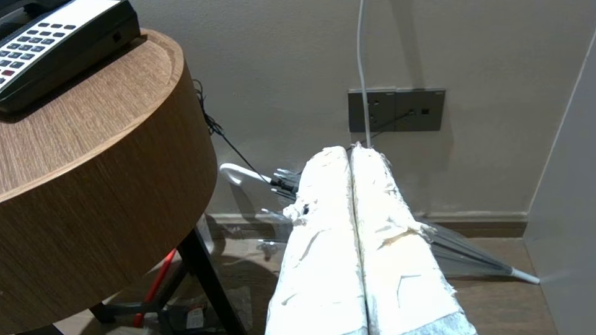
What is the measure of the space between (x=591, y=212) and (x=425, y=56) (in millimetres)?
376

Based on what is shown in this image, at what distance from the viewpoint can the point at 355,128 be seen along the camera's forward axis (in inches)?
30.79

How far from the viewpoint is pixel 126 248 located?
402 millimetres

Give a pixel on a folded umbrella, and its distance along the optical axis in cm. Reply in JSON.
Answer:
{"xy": [473, 257], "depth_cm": 82.4}

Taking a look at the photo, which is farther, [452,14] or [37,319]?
[452,14]

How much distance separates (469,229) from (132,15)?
819 mm

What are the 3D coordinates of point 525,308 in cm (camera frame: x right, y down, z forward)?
(47.2, 29.3, 78.6)

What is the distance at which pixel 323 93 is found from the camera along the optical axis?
74.1 centimetres

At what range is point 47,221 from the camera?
339 millimetres

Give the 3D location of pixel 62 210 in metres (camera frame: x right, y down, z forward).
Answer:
(-0.200, 0.037, 0.341)

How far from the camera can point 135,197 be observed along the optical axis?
1.282ft

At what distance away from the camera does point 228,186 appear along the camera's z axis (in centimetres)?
92.8

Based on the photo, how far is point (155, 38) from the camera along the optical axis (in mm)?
546

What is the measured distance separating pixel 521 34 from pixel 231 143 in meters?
0.568

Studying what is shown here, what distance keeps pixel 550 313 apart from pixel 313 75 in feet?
2.210

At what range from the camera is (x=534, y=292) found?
0.810 metres

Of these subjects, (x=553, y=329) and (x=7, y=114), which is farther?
(x=553, y=329)

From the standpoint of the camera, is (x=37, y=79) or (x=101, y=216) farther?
(x=37, y=79)
